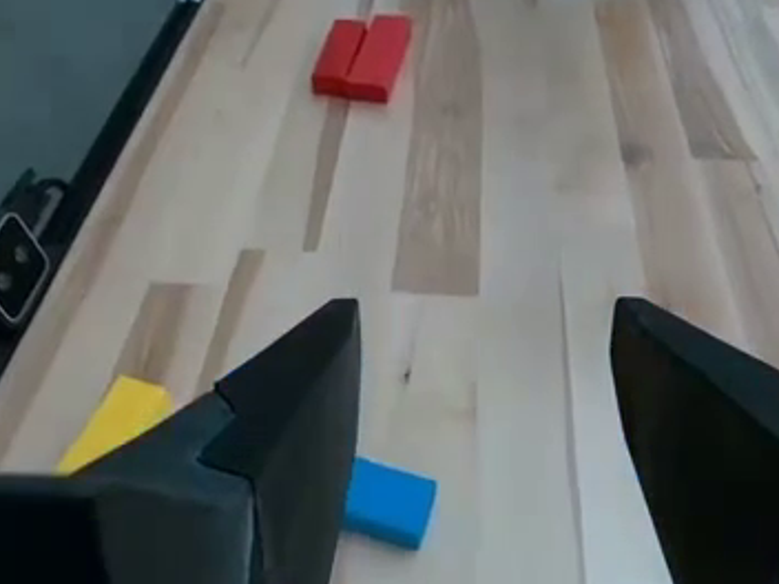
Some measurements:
[request] After swapping the yellow block at pixel (x=136, y=405) with the blue block at pixel (x=388, y=494), is the yellow block at pixel (x=136, y=405) on the right or left side of the blue block at pixel (x=388, y=494), as seen by the camera?
A) right
B) left
[reply] A) right
[request] Does the yellow block at pixel (x=136, y=405) lie within pixel columns width / 2 to width?
A) yes
B) no
[reply] B) no
